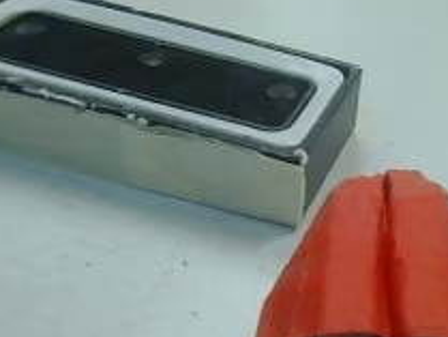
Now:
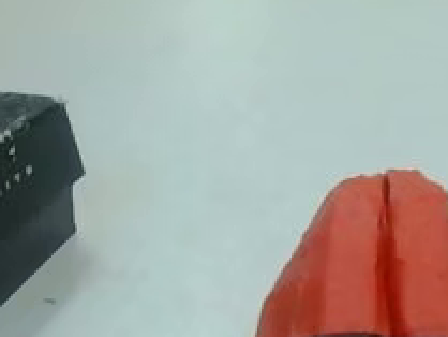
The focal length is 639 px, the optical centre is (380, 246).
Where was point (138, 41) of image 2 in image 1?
out of view
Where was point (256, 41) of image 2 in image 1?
out of view
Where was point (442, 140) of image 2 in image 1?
out of view
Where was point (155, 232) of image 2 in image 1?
out of view
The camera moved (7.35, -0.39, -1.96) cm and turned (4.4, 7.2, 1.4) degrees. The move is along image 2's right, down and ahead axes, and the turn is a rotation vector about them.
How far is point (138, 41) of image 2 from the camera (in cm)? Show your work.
Match in image 1: out of view, so can't triangulate
Estimated depth ~ 31.4 cm
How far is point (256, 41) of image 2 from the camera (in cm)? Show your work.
Match in image 1: out of view, so can't triangulate
Estimated depth ~ 34.0 cm
